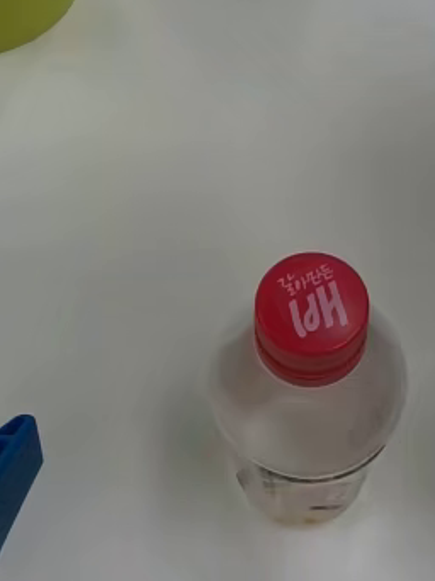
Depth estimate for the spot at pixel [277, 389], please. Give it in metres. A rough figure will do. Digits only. 0.19
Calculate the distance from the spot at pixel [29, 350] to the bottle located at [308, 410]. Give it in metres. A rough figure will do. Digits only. 0.25
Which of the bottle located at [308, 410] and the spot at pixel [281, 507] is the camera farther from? spot at pixel [281, 507]
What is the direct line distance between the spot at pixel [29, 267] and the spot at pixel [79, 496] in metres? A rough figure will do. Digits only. 0.15
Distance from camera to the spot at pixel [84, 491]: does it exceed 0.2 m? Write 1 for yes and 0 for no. 1
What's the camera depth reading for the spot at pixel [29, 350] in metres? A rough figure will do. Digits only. 0.41
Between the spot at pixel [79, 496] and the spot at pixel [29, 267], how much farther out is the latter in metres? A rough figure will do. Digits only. 0.06
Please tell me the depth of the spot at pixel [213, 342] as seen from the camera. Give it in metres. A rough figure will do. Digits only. 0.40
